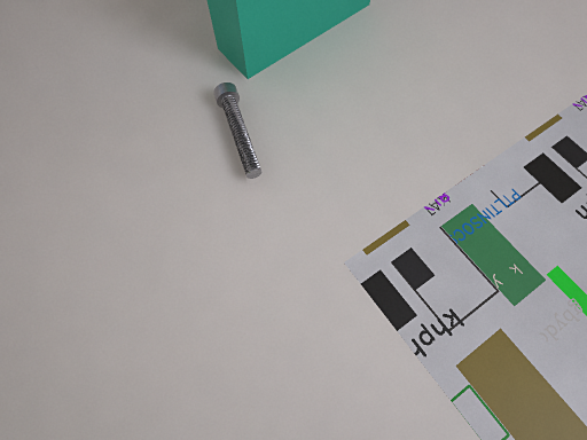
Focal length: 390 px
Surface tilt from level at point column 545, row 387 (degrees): 0 deg
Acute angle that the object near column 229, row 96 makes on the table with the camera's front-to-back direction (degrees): 19 deg
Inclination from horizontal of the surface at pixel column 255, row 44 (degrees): 90 deg
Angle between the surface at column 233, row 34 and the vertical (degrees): 0 deg
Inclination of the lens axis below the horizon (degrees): 67 deg
